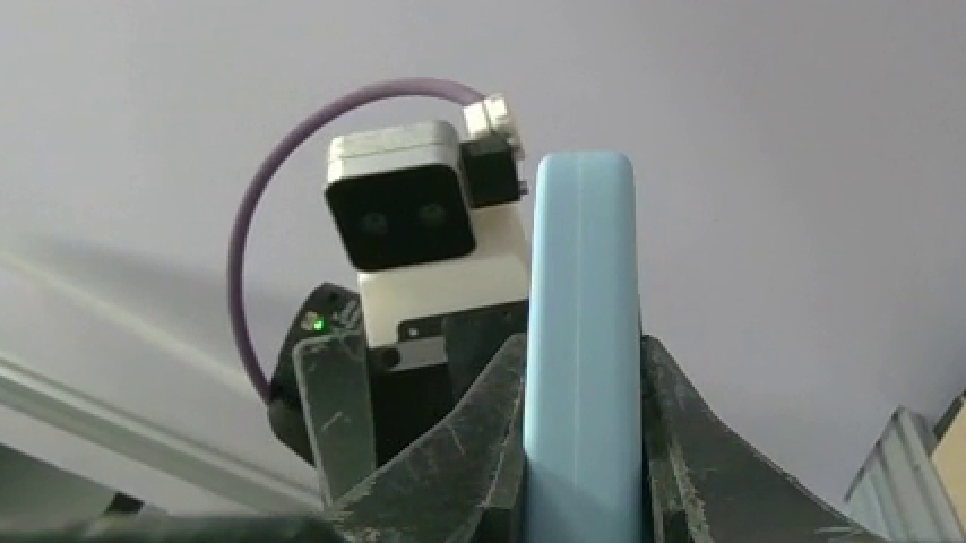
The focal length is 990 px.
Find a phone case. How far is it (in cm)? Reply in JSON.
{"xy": [582, 290], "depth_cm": 11.0}
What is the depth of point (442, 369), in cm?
30.9
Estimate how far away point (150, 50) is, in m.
0.853
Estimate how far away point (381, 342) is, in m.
0.312
